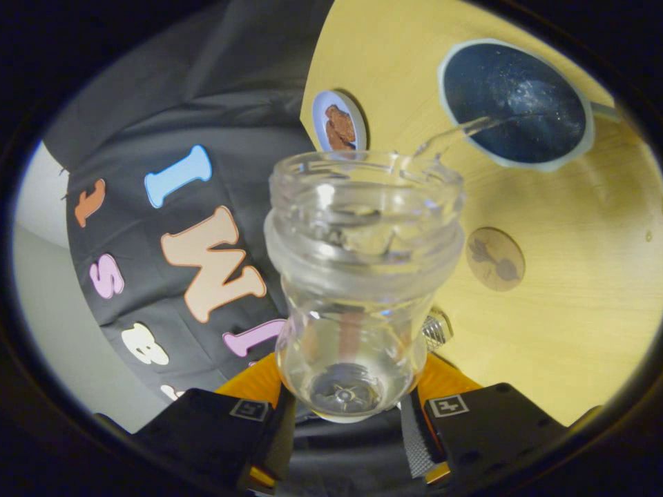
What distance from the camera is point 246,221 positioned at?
713mm

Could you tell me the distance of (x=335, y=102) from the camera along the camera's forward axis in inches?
13.07

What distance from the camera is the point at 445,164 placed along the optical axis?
0.758ft

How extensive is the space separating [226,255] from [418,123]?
0.69 meters

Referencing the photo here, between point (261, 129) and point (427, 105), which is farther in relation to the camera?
point (261, 129)

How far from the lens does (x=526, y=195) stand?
0.14 meters

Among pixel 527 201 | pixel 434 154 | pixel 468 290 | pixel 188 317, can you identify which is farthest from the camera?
pixel 188 317

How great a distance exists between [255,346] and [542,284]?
33.00 inches

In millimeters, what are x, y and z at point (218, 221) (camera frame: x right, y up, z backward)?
(-385, 109, -700)

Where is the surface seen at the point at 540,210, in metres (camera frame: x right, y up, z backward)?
(0.185, 0.043, -0.134)

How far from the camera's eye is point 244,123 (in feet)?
2.25

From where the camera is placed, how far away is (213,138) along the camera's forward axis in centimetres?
67.7

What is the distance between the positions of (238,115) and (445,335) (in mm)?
1023

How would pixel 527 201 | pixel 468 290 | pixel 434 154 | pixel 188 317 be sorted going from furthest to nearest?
pixel 188 317, pixel 468 290, pixel 434 154, pixel 527 201

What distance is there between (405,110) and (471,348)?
465 millimetres

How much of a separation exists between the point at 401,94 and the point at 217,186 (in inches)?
26.91

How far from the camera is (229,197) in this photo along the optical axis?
2.307 feet

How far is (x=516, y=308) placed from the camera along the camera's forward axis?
204 millimetres

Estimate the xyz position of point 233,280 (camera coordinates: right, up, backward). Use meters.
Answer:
(-0.334, -0.120, -0.707)

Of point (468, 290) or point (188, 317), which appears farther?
point (188, 317)

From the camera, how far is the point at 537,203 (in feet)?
0.44

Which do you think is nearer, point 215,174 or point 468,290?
point 468,290

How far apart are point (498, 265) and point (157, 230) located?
97.5 cm
